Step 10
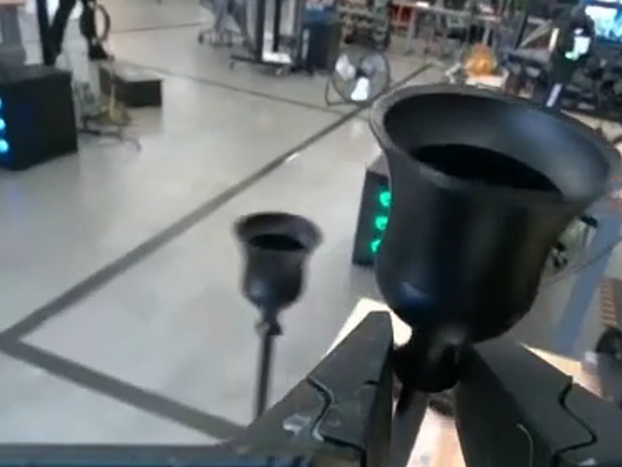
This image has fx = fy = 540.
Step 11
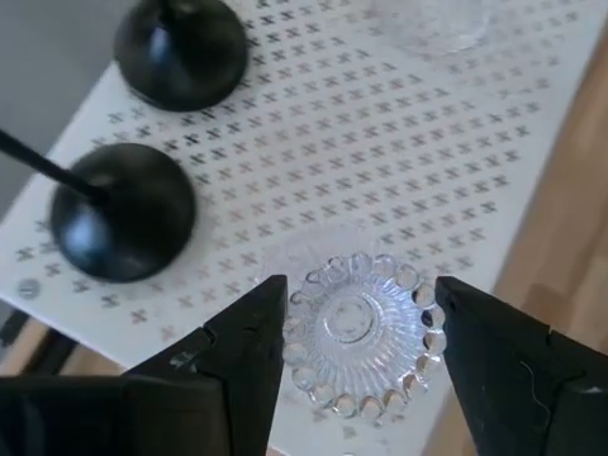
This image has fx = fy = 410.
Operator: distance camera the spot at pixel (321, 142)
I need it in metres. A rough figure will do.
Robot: approx. 0.2 m
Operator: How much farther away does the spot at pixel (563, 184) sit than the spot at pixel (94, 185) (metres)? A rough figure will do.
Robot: approx. 0.2 m
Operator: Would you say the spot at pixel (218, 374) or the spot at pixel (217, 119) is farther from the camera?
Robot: the spot at pixel (217, 119)
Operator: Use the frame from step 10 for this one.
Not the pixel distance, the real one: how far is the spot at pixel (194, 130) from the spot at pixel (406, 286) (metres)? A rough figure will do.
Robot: approx. 4.2 m
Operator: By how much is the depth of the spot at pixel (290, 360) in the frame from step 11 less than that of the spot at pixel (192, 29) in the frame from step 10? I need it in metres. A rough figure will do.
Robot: 6.0 m
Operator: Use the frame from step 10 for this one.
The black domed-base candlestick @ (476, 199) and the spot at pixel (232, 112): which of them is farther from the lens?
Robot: the spot at pixel (232, 112)
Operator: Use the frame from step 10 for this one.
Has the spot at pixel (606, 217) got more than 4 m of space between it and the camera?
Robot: no
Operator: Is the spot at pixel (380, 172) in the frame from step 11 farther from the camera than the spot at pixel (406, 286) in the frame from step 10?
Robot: yes
